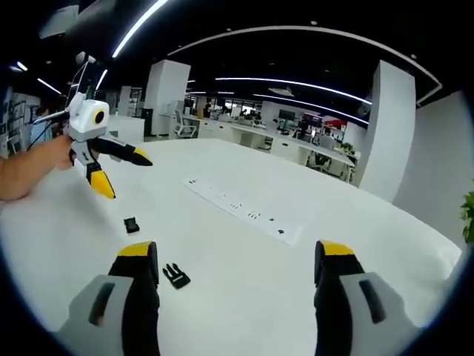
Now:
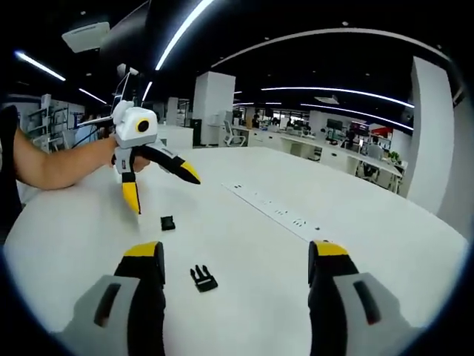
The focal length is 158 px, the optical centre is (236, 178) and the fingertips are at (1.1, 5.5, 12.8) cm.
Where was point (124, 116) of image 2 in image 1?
[80, 109]
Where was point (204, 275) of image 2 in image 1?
[176, 272]
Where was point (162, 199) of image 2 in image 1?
[122, 199]
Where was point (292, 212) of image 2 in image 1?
[247, 205]
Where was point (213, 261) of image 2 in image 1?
[183, 258]
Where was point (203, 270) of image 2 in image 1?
[174, 268]
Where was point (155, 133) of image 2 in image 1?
[106, 124]
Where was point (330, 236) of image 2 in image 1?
[286, 226]
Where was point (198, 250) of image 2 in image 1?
[167, 249]
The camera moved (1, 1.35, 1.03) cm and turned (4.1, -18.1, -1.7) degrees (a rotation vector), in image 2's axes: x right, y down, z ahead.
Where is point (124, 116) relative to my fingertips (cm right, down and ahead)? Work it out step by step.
Match in image 1: (80, 109)
Lens distortion: too large to triangulate
Estimated depth ≈ 18.7 cm
Right of the camera ≈ -17.6 cm
Down from the camera ≈ -9.6 cm
Offset = (right, down, depth) - fingertips = (-17.6, -9.6, 18.7) - (1.1, 5.5, 12.8) = (-18.7, -15.1, 5.9) cm
Between the fingers? no
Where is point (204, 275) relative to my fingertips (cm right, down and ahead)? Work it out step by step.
Match in image 1: (176, 272)
Lens distortion: too large to triangulate
Estimated depth ≈ 13.9 cm
Right of the camera ≈ -3.3 cm
Down from the camera ≈ 10.1 cm
Offset = (right, down, depth) - fingertips = (-3.3, 10.1, 13.9) - (1.1, 5.5, 12.8) = (-4.4, 4.6, 1.1) cm
Between the fingers? no
